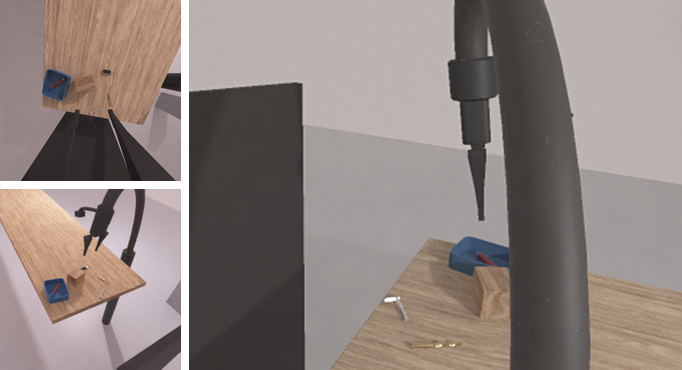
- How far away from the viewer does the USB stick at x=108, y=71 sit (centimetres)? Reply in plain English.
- Roughly 30.1 cm.
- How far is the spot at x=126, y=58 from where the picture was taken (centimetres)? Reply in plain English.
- Its depth is about 29.5 cm.
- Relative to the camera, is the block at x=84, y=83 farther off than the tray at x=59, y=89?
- Nope
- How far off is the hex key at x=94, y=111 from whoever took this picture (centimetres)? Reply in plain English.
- Approximately 35.4 cm.
